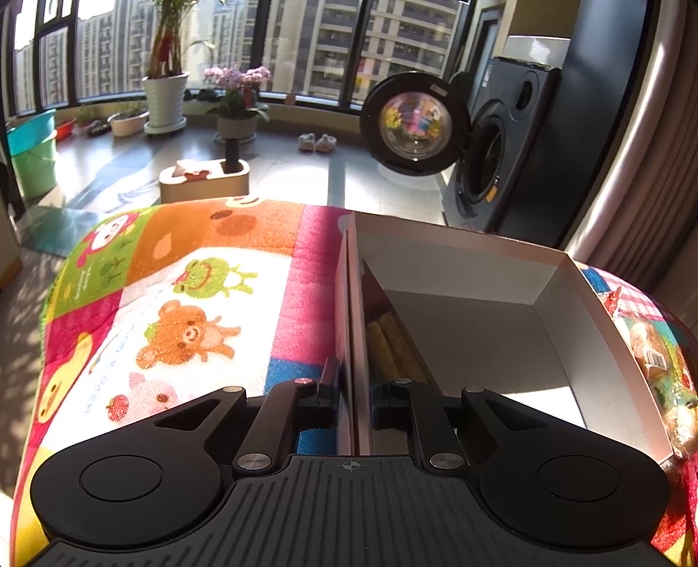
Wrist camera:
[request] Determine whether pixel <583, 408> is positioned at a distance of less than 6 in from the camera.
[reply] no
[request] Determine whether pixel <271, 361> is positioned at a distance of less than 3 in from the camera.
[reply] no
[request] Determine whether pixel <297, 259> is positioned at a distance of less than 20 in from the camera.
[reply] yes
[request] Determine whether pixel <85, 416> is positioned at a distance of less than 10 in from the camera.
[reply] yes
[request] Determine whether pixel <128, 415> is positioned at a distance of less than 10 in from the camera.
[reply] yes
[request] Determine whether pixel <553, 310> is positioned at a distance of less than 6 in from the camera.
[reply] no
